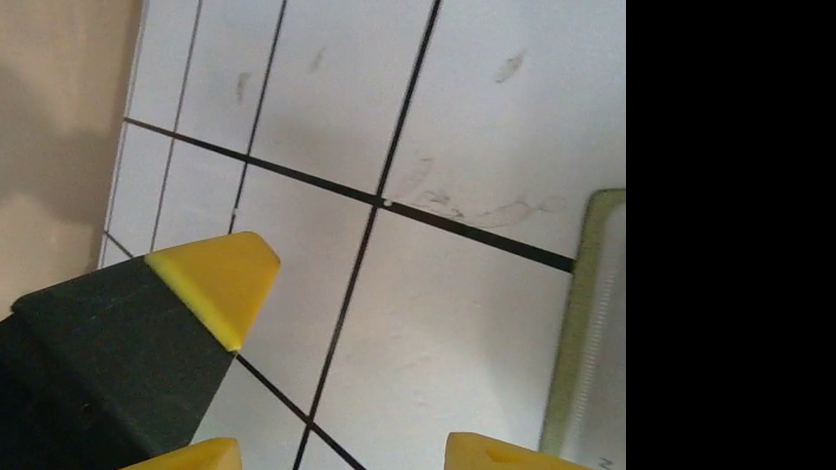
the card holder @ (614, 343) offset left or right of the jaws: 2.6 in right
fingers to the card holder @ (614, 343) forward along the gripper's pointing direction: 1.1 in
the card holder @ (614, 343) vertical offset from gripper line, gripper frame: 0.4 in up
